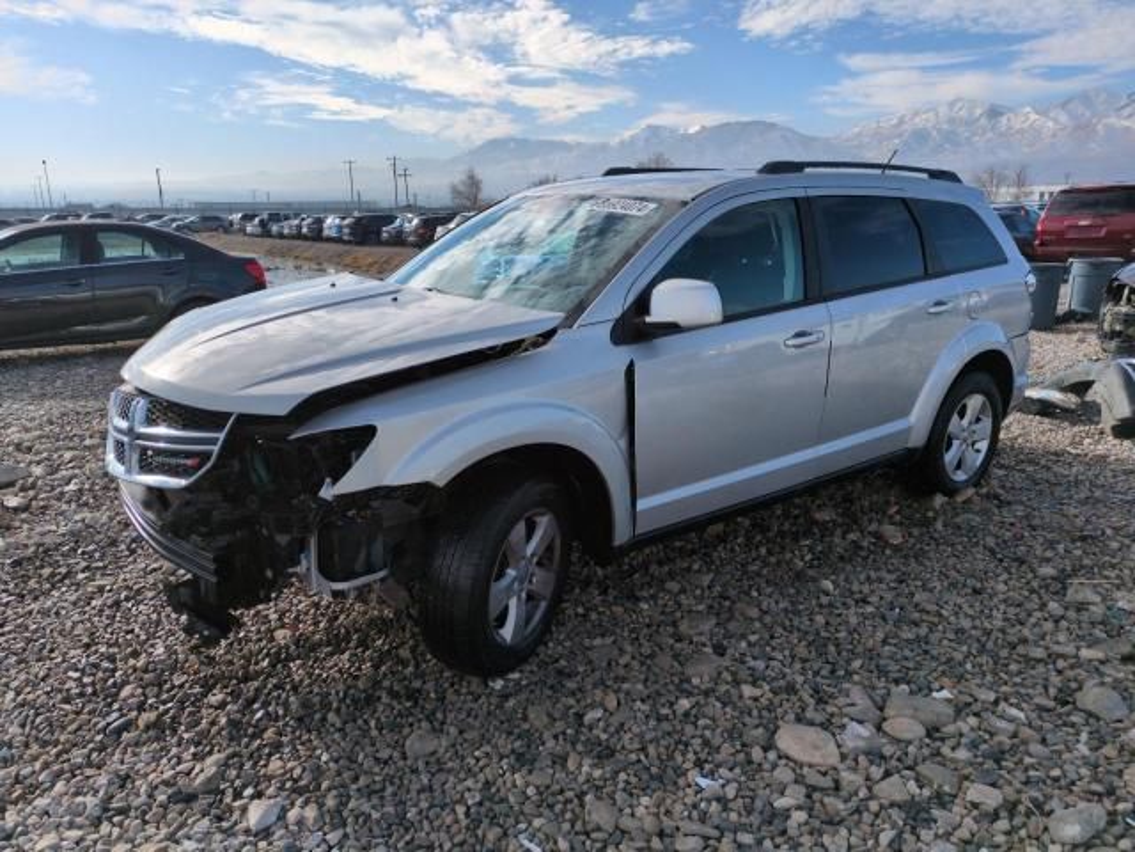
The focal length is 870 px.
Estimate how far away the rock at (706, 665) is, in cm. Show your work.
Edge pixels: (685, 666), (722, 666)
True size ~ 14.1 cm
Size in pixels = 722 - 685 = 37 px
Distance from the camera = focal length * true size / size in pixels = 870 * 14.1 / 37 = 331.5 cm
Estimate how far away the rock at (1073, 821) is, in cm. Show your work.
Edge pixels: (1048, 833), (1106, 816)
True size ~ 17.6 cm
Size in pixels = sqrt((1106 - 1048)**2 + (833 - 816)**2) = 60 px
Distance from the camera = focal length * true size / size in pixels = 870 * 17.6 / 60 = 255.2 cm
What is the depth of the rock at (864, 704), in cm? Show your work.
Edge pixels: (862, 687), (862, 722)
True size ~ 12.6 cm
Size in pixels = 722 - 687 = 35 px
Distance from the camera = focal length * true size / size in pixels = 870 * 12.6 / 35 = 313.2 cm
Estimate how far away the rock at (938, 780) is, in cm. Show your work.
Edge pixels: (915, 768), (960, 786)
True size ~ 15.2 cm
Size in pixels = sqrt((960 - 915)**2 + (786 - 768)**2) = 48 px
Distance from the camera = focal length * true size / size in pixels = 870 * 15.2 / 48 = 275.5 cm
